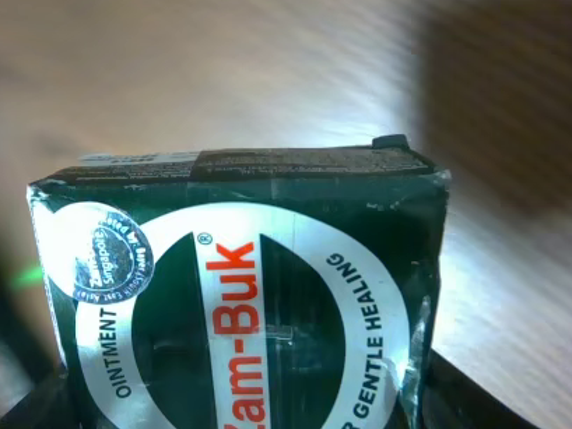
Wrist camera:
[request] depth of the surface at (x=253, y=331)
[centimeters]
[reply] 6.3 centimeters
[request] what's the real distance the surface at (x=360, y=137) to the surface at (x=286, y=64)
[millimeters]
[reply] 32 millimeters
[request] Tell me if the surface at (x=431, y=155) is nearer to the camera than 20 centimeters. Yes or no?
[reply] yes
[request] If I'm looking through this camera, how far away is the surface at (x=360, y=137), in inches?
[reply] 5.3 inches
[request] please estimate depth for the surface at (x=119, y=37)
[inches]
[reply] 6.9 inches
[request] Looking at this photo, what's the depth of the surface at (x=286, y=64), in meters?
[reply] 0.140 meters
